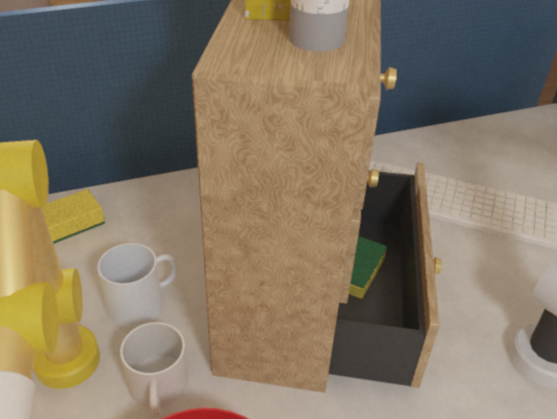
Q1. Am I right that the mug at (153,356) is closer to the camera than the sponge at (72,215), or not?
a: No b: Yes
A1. b

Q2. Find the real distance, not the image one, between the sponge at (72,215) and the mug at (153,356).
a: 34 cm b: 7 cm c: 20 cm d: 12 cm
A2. a

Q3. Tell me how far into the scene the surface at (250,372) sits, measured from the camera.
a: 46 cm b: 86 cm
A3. b

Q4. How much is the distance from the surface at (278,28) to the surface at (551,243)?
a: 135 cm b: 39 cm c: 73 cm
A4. c

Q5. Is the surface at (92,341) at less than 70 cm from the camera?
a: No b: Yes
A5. a

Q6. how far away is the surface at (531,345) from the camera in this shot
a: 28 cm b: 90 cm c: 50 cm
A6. b

